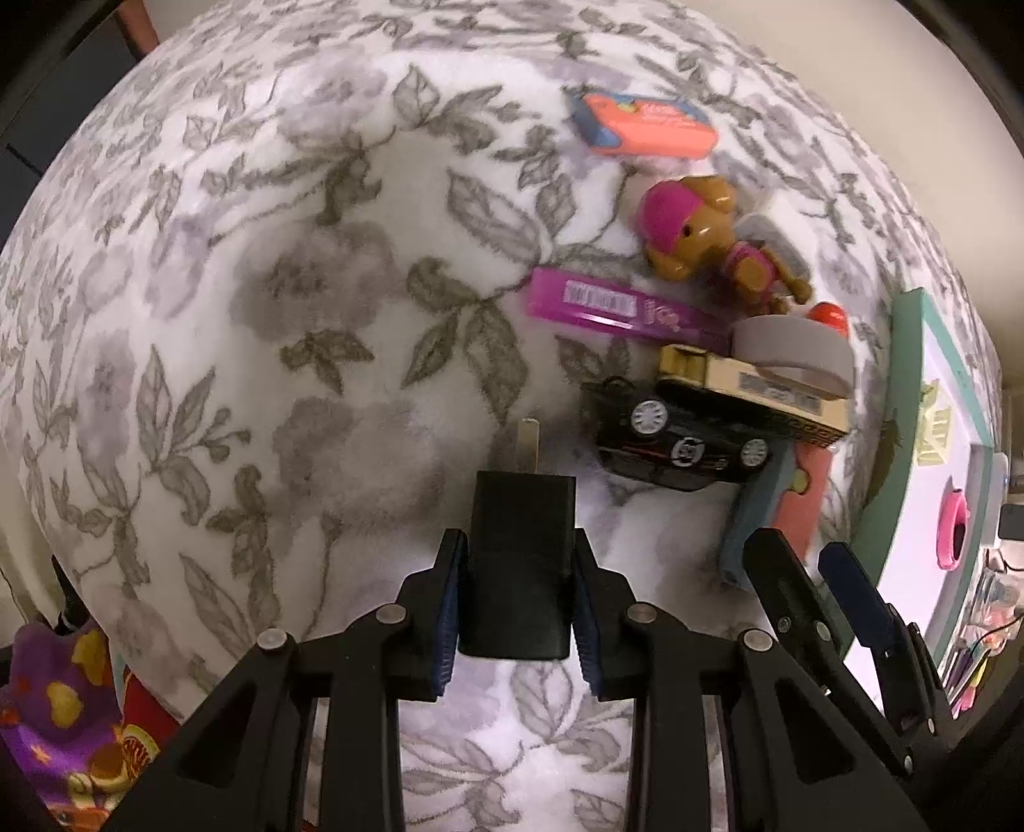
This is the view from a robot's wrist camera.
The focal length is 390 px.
Can you work out the 3D position of the purple tube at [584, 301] relative to the camera? Please use x right, y down, z forward and give the numbers in inches.
(1.0, -1.9, 5.1)
quick one: x, y, z of the black toy car from the camera in inches? axes x right, y down, z forward.
(1.6, -0.1, 4.3)
Camera-frame coordinates of the tape roll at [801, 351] (x right, y down, z forward), in inches?
(4.0, -1.2, 4.2)
